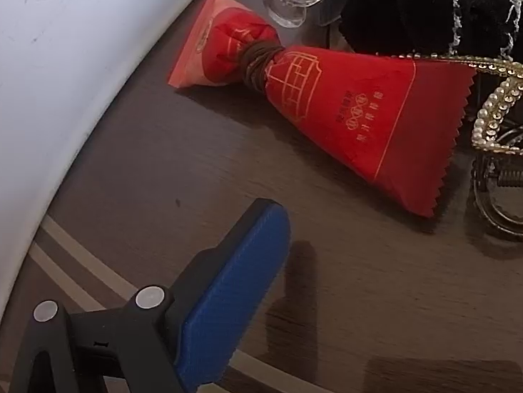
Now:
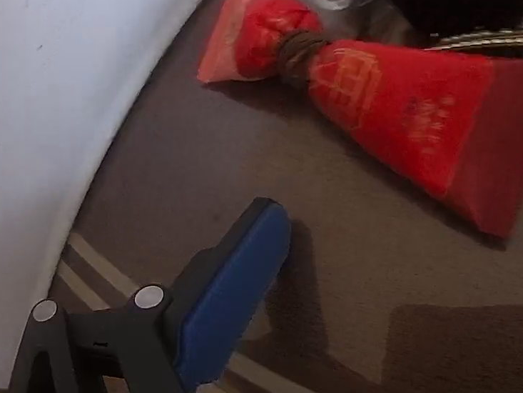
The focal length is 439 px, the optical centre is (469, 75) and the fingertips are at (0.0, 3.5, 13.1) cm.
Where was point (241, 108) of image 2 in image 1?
[206, 110]
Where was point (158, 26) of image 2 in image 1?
[137, 37]
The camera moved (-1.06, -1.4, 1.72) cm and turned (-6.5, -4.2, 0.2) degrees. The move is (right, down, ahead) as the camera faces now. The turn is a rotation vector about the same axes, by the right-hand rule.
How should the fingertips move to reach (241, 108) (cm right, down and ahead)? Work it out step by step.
Same point in image 1: (206, 110)
Lens distortion: significant, but it mostly cancels in the depth
Corrected for the turn = (206, 110) rotated by (6.5, 4.2, -0.2) degrees = (249, 61)
Disparity in y = 61 - 108 = -47 px
Pixels from centre = 61 - 75 = -14 px
Depth = (focal length * move down - pixels from centre * move ahead) / disparity = (439 * (-1.4) - (-14) * 1.72) / (-47) = (-614.6 - (-24.08)) / (-47) = -590.52 / (-47) = 12.6 cm
Right of the camera ~ -7.2 cm
Down from the camera ~ 1.0 cm
Offset = (right, down, depth) - fingertips = (-7.2, 1.0, 12.6) - (0.0, 3.5, 13.1) = (-7.2, -2.5, -0.5) cm
Between the fingers? no
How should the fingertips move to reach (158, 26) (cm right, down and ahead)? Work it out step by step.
Same point in image 1: (137, 37)
Lens distortion: significant, but it mostly cancels in the depth
Corrected for the turn = (137, 37) rotated by (6.5, 4.2, -0.2) degrees = (180, -10)
Disparity in y = -10 - 26 = -36 px
Pixels from centre = -10 - 75 = -85 px
Depth = (focal length * move down - pixels from centre * move ahead) / disparity = (439 * (-1.4) - (-85) * 1.72) / (-36) = (-614.6 - (-146.2)) / (-36) = -468.4 / (-36) = 13.0 cm
Right of the camera ~ -11.3 cm
Down from the camera ~ -1.8 cm
Offset = (right, down, depth) - fingertips = (-11.3, -1.8, 13.0) - (0.0, 3.5, 13.1) = (-11.3, -5.3, -0.1) cm
Between the fingers? no
